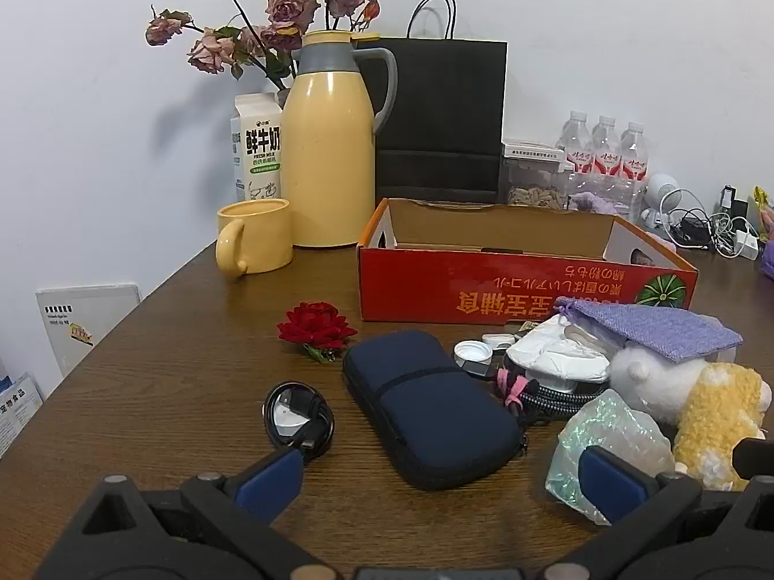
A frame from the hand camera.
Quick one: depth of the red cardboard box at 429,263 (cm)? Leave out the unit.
37.0
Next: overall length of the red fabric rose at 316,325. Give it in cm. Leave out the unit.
5.8
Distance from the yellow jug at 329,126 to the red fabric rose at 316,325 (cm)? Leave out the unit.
33.4
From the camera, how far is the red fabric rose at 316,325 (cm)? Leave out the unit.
33.3
